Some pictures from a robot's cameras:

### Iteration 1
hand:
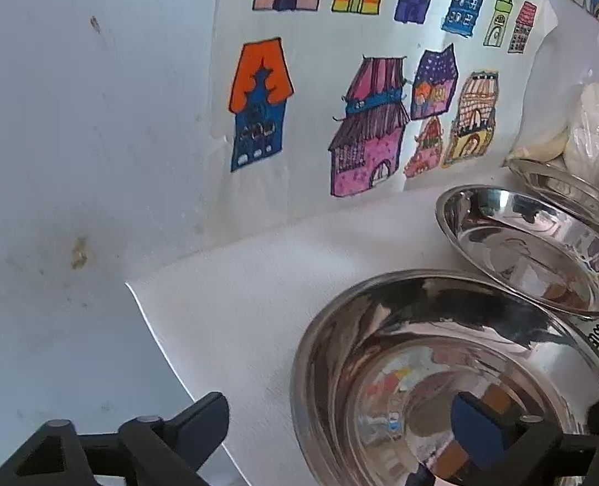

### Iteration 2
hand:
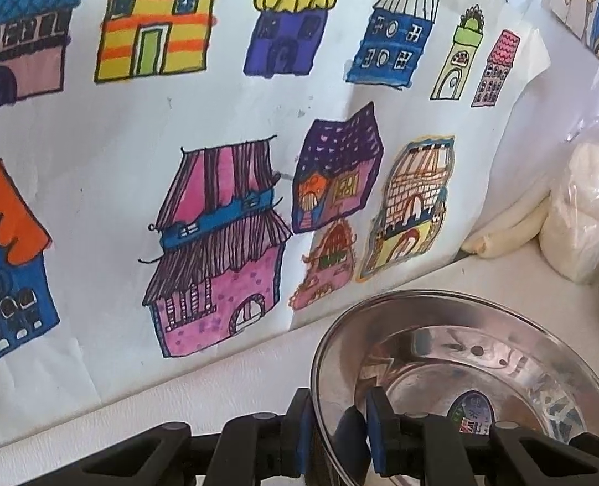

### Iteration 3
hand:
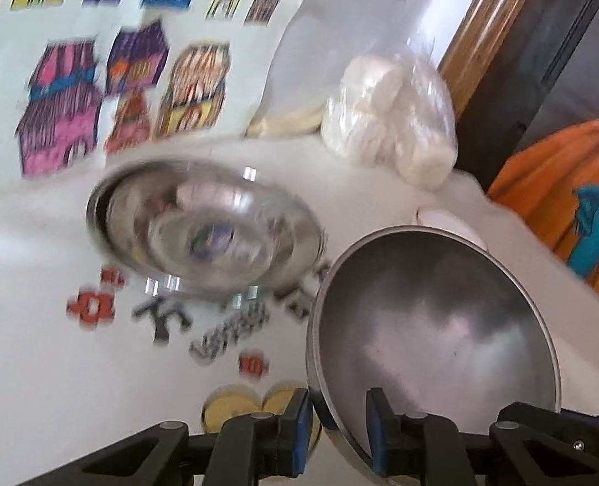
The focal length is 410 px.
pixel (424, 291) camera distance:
18.8 cm
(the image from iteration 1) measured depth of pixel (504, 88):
38.4 cm
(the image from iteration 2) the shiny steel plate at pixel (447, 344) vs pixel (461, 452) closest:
pixel (461, 452)
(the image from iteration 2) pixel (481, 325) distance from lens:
20.0 cm
